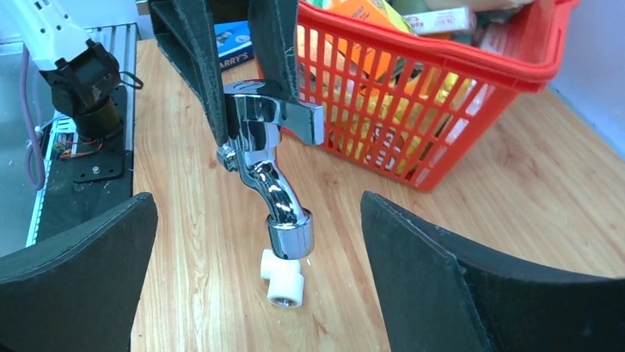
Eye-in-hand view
(1) what depth is the white elbow fitting at <278, 269> at
Use m. Roughly is fine. Format: JSON
Solution: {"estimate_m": 0.41}
(2) How far ahead, along the approach direction, is the silver faucet at <263, 112> from the gripper fingers (m)? Roughly is fine. Format: JSON
Solution: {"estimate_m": 0.04}
(3) aim check on the silver faucet at <263, 112>, tolerance 0.03 meters
Format: JSON
Solution: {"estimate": true}
